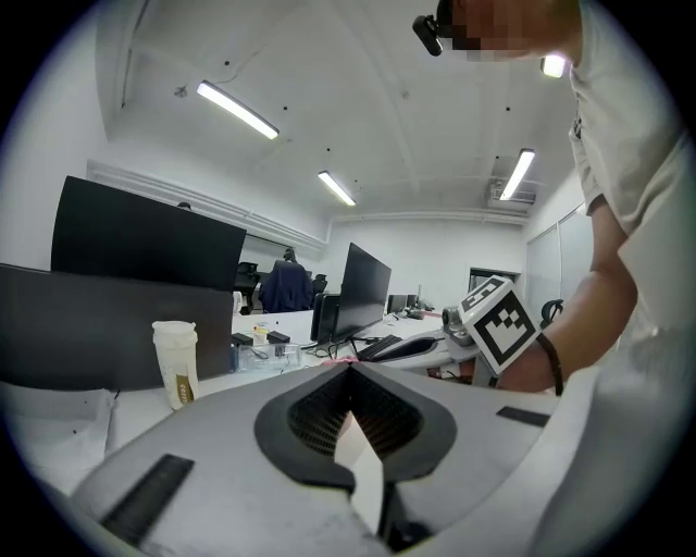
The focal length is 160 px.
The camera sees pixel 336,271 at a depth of 452 cm.
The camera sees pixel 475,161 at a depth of 215 cm.
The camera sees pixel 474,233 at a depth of 309 cm.
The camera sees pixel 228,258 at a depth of 52 cm.
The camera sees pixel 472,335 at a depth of 13 cm.
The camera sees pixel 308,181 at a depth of 357 cm.
